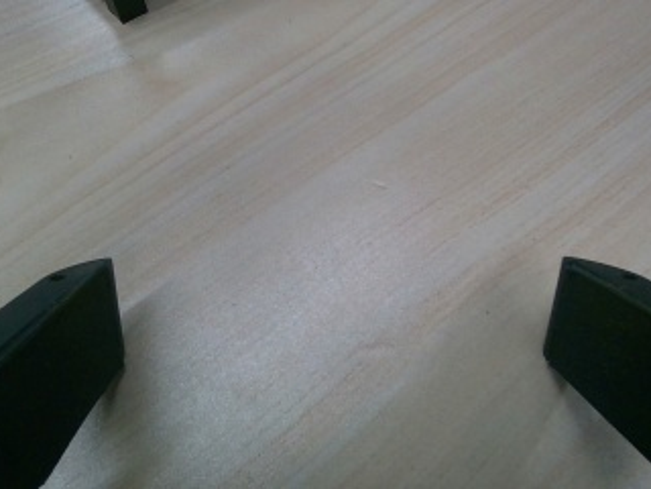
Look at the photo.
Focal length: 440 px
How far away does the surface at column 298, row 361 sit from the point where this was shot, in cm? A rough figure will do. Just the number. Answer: 10
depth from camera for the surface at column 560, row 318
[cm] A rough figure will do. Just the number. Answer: 9
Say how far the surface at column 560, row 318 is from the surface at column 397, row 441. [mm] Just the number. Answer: 43
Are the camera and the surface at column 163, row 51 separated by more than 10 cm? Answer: yes
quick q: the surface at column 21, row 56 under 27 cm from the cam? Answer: yes
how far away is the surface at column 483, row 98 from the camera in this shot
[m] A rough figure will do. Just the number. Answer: 0.15
